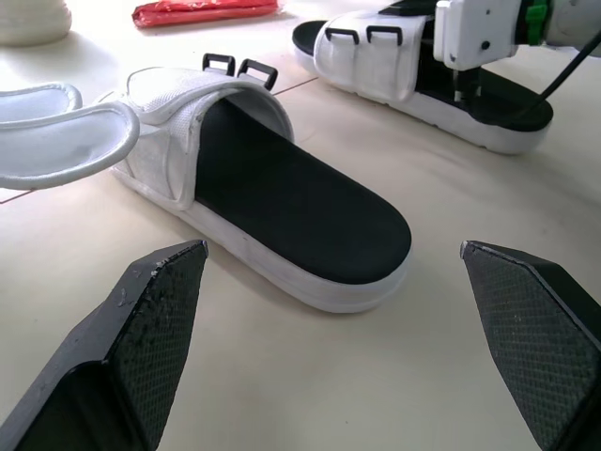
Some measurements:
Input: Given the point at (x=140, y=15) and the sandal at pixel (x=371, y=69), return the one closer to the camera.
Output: The sandal at pixel (x=371, y=69).
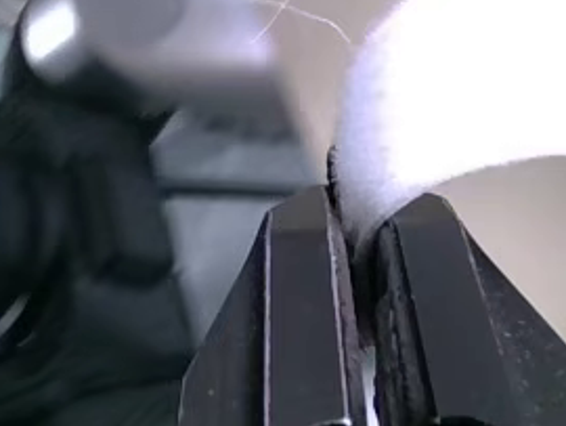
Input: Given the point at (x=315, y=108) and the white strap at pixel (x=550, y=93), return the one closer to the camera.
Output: The white strap at pixel (x=550, y=93).
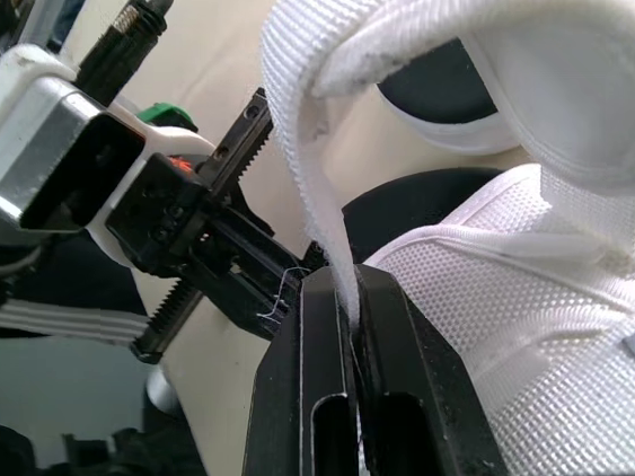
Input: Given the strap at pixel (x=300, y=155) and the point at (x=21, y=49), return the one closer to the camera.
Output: The strap at pixel (x=300, y=155).
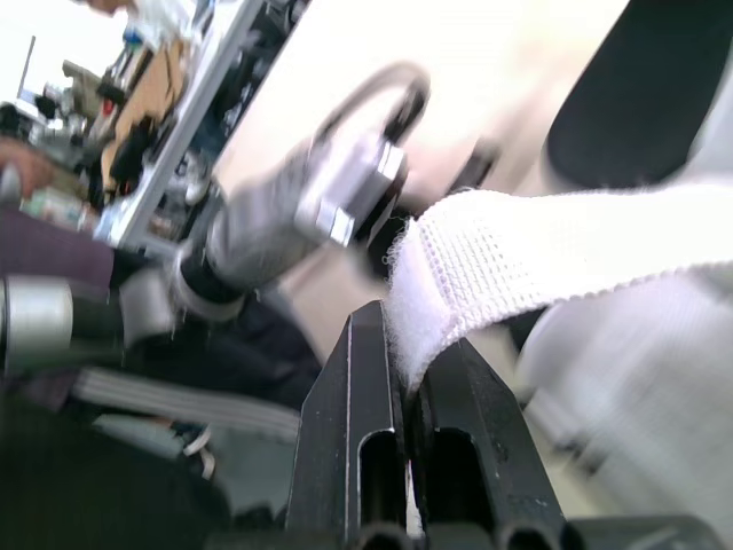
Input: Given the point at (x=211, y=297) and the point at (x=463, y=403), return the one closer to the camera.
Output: The point at (x=463, y=403).
